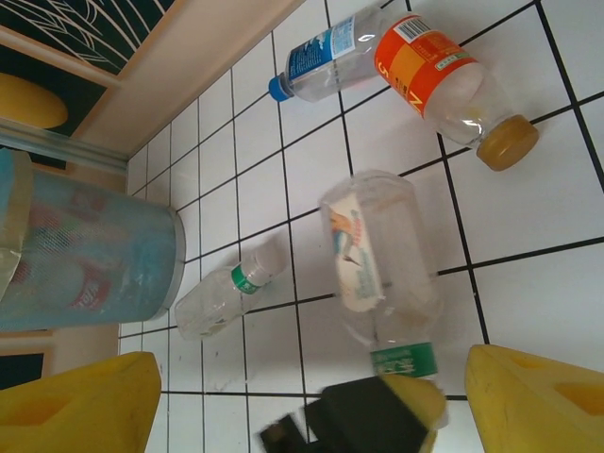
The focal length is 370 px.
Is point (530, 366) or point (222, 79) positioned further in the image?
point (222, 79)

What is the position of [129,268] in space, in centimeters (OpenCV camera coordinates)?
(-26.1, 5.8, 56.3)

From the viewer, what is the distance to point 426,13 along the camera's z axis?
1.214 feet

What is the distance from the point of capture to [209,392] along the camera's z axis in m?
0.52

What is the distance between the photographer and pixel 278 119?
50.5cm

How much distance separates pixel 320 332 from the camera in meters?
0.40

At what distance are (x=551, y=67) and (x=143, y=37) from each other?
571mm

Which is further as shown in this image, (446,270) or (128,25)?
(128,25)

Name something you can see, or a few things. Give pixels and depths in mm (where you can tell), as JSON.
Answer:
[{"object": "blue-labelled bottle", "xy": [321, 61], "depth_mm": 385}, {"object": "smaller clear bottle", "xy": [218, 302]}, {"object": "orange-labelled bottle", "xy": [439, 76], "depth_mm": 286}, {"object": "green neck band", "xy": [405, 360]}]

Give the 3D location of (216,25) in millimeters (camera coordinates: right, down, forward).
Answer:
(-134, -321, 580)

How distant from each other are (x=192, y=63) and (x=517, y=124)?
565 mm

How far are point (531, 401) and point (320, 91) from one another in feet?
1.36

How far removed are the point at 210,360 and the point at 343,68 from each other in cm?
41.7

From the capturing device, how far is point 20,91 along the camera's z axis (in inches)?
26.68

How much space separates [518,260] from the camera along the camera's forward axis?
0.28 meters

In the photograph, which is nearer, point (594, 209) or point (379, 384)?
point (379, 384)

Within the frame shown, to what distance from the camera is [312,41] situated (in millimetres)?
395

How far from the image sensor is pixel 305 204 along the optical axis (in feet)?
1.46
